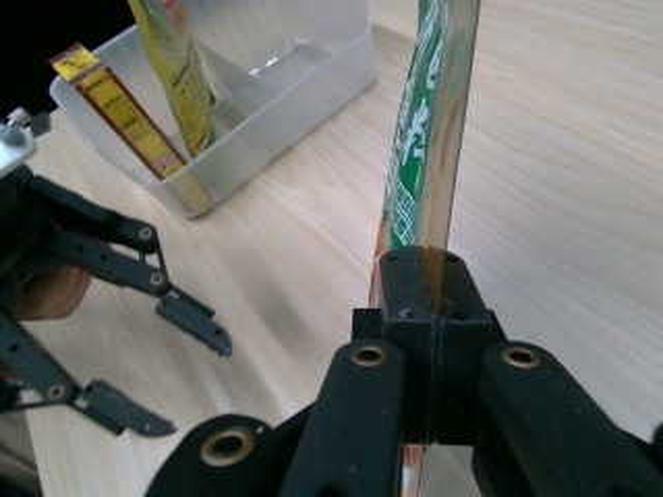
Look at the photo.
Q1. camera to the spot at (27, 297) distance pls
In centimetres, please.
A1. ~24.2 centimetres

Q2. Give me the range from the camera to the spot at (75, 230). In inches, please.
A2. ~8.7 inches

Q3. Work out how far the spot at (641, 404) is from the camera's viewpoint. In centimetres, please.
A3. ~19.9 centimetres

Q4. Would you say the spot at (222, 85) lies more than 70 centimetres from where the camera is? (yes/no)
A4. no

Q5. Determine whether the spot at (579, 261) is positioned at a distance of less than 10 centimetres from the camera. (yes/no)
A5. no

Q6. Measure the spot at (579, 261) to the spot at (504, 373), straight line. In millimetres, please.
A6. ~217 millimetres

